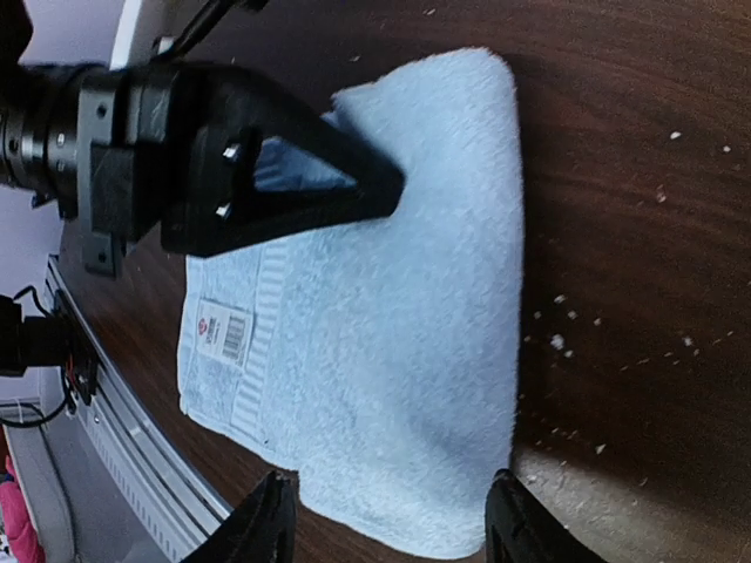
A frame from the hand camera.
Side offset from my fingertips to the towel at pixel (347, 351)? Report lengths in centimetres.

1.5 centimetres to the left

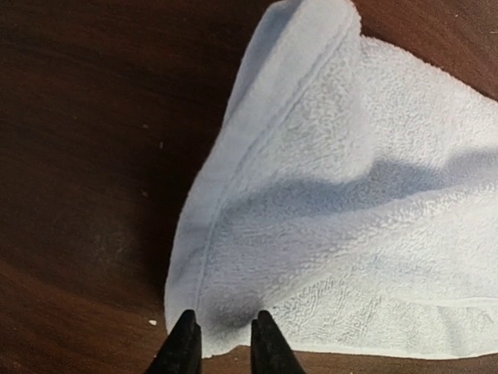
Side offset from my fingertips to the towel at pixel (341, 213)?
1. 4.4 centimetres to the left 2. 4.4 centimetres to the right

2

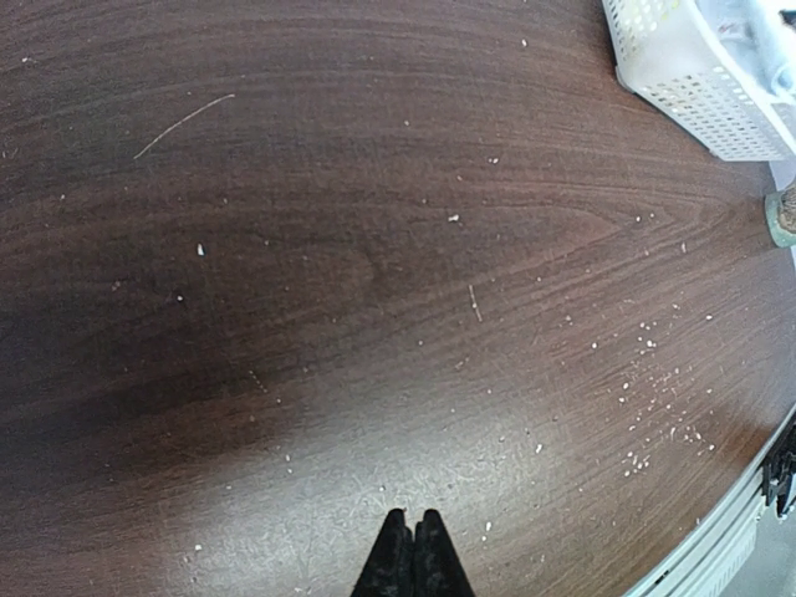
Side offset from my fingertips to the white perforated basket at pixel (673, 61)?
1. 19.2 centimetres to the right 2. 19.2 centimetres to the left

1

